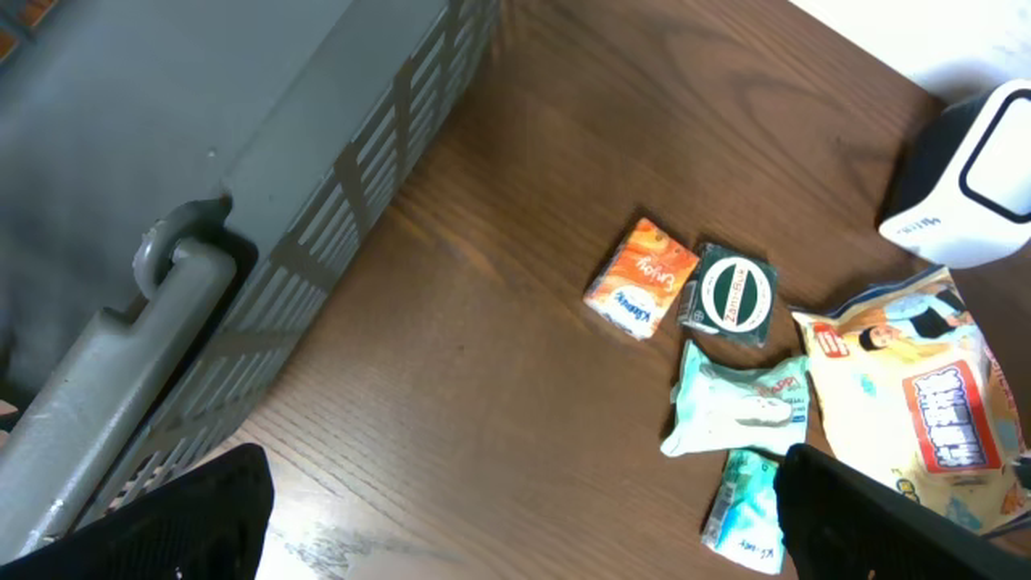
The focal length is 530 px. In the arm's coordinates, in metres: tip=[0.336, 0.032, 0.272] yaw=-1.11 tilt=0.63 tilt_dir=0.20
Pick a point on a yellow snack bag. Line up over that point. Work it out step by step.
Yellow snack bag: at (922, 421)
Going straight down, the gripper lands at: (441, 397)
Offset right in the picture ≈ 0.341 m
Offset up in the picture ≈ -0.013 m
Picture right, in the arm's axes = (cos(yaw), sin(yaw)) = (cos(-1.11), sin(-1.11)) = (0.445, -0.896)
Picture up, in the arm's axes = (-sin(yaw), cos(yaw)) = (0.896, 0.445)
Move = offset right · picture right + offset up · picture up = 0.341 · (0.445, -0.896) + (-0.013) · (0.896, 0.445) = (0.140, -0.311) m
Goal = tip + move = (0.336, 0.032) + (0.140, -0.311) = (0.476, -0.279) m
Length of the move = √(0.140² + (-0.311)²) = 0.341 m
Already lined up (within 0.02 m)? 0.341 ≥ 0.02, so no
